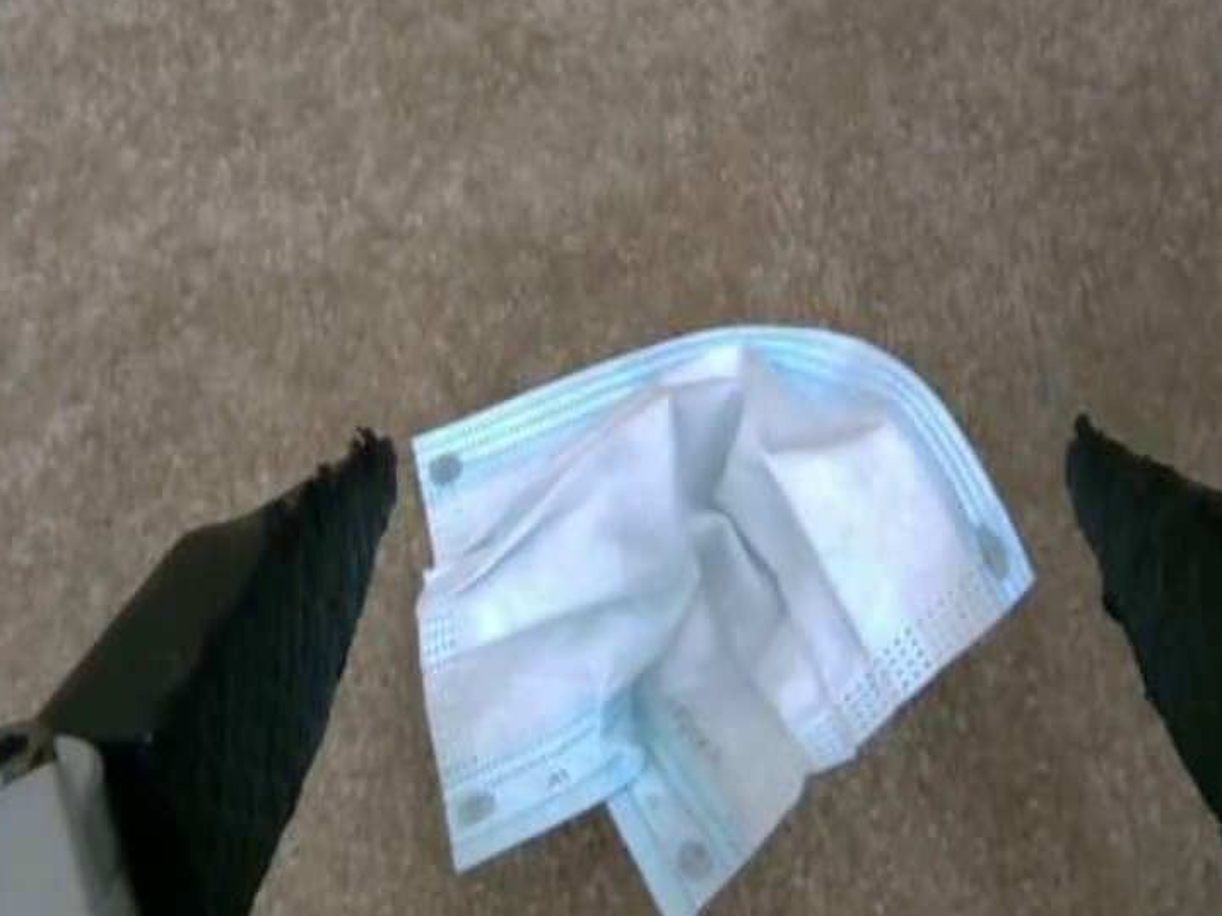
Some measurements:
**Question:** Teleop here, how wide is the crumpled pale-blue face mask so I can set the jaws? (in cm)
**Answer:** Approximately 12.1 cm

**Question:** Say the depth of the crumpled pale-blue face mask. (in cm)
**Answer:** Approximately 17.7 cm

